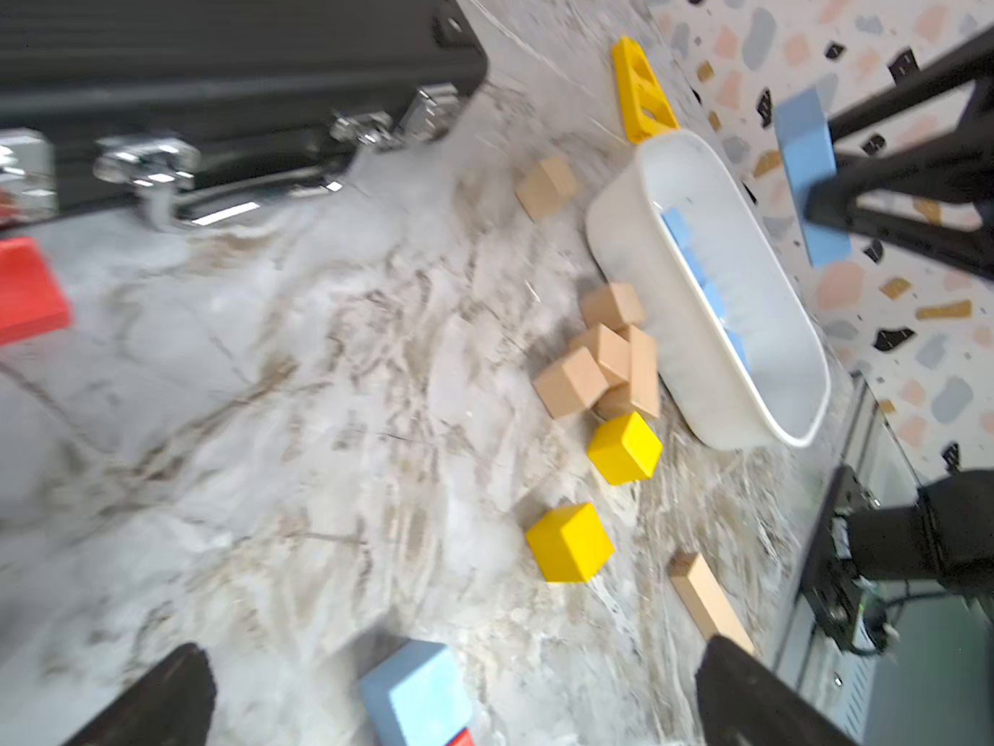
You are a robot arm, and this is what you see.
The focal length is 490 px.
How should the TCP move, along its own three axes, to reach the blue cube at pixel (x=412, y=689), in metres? Move 0.016 metres left, 0.093 metres down and 0.056 metres forward.
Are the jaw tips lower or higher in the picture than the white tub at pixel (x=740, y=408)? In the picture, the jaw tips appear lower than the white tub at pixel (x=740, y=408).
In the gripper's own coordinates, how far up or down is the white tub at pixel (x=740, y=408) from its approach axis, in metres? The up/down move of the end effector in its own frame that lines it up with the white tub at pixel (x=740, y=408) is 0.083 metres down.
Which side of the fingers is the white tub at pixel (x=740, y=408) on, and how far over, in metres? Roughly 0.205 metres right.
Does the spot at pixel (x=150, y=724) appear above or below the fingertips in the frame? The spot at pixel (x=150, y=724) appears below the fingertips in the frame.
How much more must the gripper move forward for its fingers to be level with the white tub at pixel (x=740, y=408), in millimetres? Roughly 244 millimetres.
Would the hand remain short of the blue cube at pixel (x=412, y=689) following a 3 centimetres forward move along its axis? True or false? true
